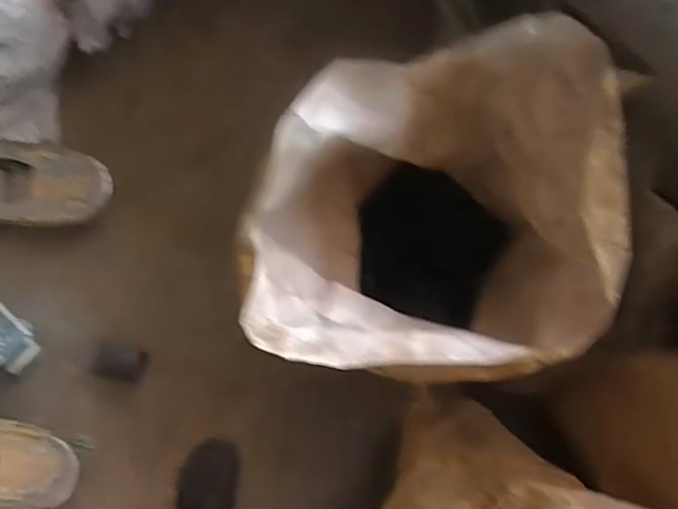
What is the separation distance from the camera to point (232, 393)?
1.16 meters

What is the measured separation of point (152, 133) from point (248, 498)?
79.3cm

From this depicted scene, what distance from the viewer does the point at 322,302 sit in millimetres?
660

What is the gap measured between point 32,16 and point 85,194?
311 millimetres

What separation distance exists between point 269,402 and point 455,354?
2.348 feet

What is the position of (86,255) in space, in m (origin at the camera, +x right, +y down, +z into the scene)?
(-0.551, 0.003, 1.187)

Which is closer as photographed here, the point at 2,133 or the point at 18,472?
the point at 18,472

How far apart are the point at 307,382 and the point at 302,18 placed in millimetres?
771

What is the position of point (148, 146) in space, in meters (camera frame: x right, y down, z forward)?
(-0.416, -0.235, 1.203)

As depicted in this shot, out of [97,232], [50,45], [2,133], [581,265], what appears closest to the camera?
[581,265]

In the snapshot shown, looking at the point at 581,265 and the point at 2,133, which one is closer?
the point at 581,265

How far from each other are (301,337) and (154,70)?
2.819 ft

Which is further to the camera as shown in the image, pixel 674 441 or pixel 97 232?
pixel 97 232

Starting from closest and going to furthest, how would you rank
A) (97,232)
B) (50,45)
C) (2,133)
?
(50,45) < (2,133) < (97,232)

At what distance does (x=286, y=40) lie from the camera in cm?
120.0

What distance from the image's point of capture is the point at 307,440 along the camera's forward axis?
1.09 metres

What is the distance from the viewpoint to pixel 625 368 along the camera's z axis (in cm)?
88.2

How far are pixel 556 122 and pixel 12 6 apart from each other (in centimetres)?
80.9

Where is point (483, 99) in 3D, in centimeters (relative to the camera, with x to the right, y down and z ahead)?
(17.5, -18.9, 70.2)

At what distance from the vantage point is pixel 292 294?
65.7cm

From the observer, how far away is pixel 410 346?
0.54 m

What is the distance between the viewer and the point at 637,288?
880 millimetres

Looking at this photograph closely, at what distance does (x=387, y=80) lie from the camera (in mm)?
597
